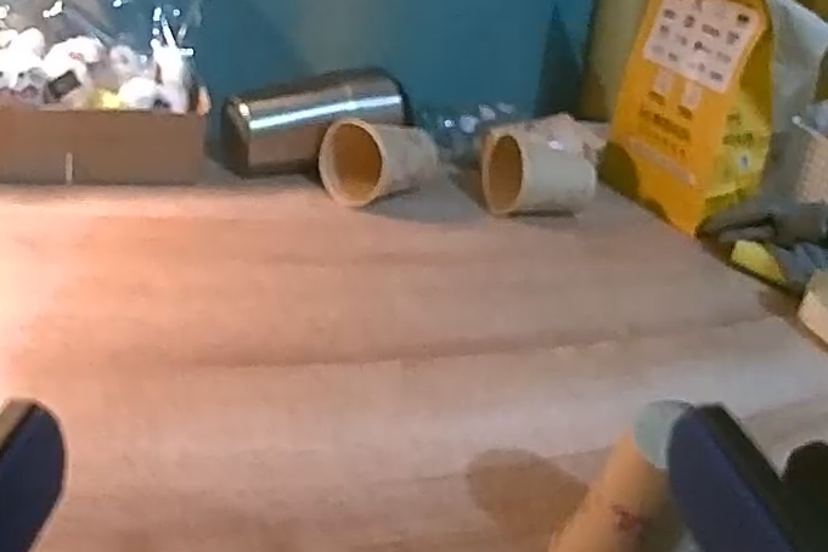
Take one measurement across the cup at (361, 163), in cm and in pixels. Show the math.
Actual span ≈ 10.3 cm
Opposite edges: (319, 157), (437, 174)
Apparent span = √((437 − 319)² + (174 − 157)²) = 119 px
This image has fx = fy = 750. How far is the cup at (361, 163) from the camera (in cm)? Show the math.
Distance = focal length × actual span ÷ apparent span = 750 × 10.3 ÷ 119 = 64.9 cm
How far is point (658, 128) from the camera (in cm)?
68.6
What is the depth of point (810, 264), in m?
0.55
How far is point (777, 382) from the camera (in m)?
0.46
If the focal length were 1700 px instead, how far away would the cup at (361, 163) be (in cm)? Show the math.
Distance = focal length × actual span ÷ apparent span = 1700 × 10.3 ÷ 119 = 147.1 cm
